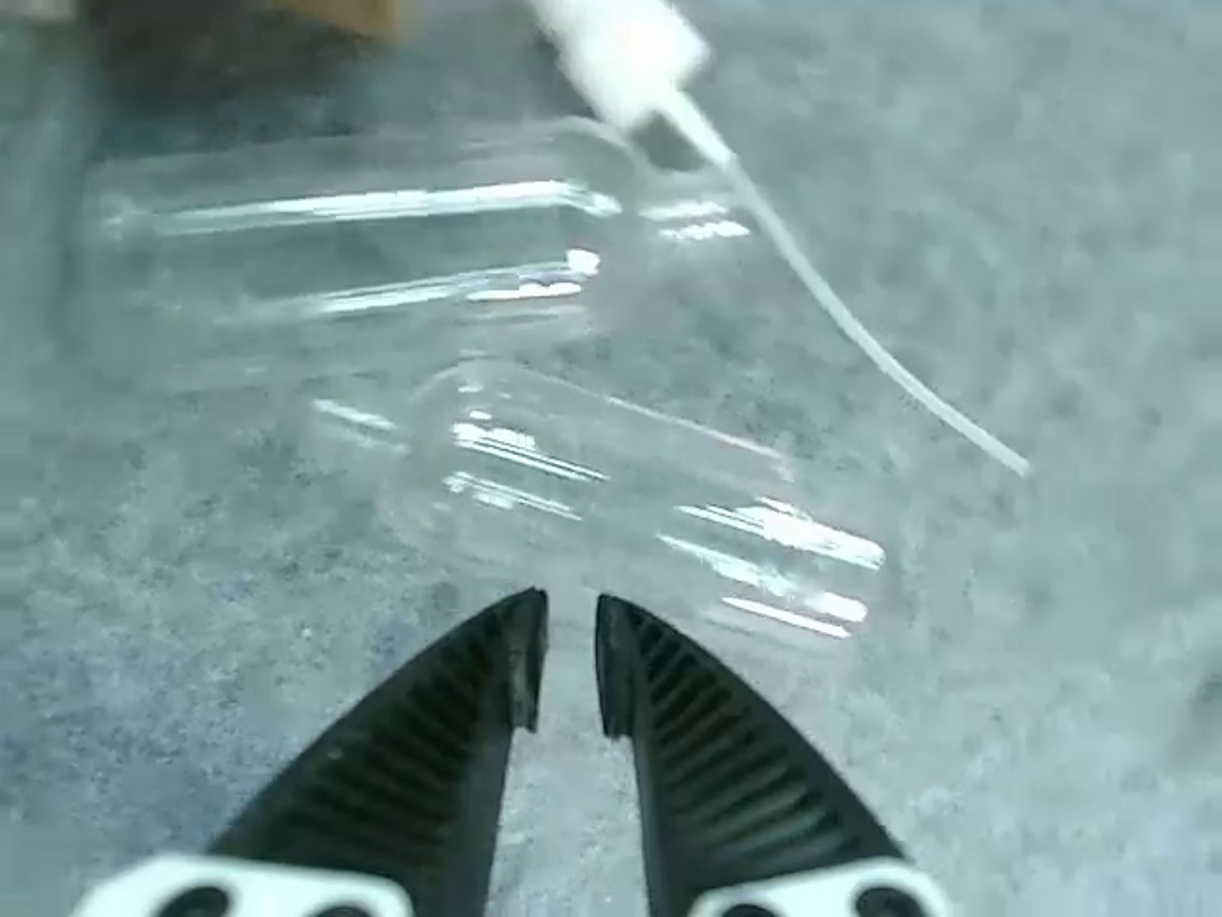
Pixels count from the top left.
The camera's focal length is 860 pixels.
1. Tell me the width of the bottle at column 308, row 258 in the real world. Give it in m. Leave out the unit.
0.047
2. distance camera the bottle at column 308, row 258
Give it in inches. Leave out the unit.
7.1
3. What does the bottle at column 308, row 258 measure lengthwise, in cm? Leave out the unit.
13.7
